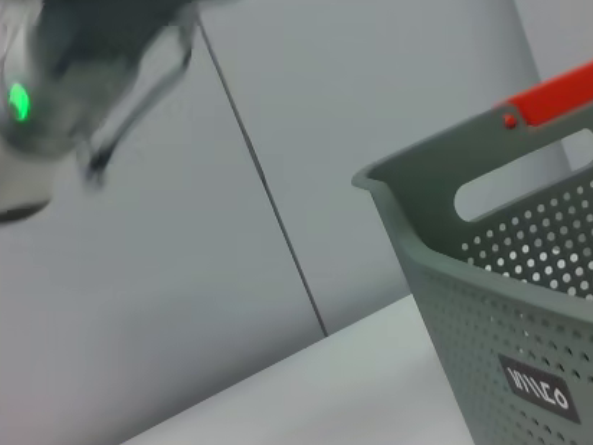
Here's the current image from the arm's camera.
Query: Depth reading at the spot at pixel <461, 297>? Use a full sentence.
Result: The spot at pixel <461, 297> has a depth from the camera of 43.3 centimeters.
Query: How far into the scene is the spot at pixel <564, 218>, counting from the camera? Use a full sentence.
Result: The distance between the camera and the spot at pixel <564, 218> comes out to 59.4 centimeters.
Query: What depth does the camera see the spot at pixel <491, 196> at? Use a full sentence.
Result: The camera is separated from the spot at pixel <491, 196> by 88.9 centimeters.
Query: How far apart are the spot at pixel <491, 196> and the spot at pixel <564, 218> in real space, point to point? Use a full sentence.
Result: The distance from the spot at pixel <491, 196> to the spot at pixel <564, 218> is 29.6 centimeters.
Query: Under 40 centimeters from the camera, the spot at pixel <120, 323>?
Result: No.
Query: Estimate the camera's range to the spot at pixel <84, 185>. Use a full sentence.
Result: The scene depth at the spot at pixel <84, 185> is 78.2 centimeters.
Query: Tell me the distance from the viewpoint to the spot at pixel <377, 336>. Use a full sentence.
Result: The z-distance from the camera to the spot at pixel <377, 336> is 79.6 centimeters.
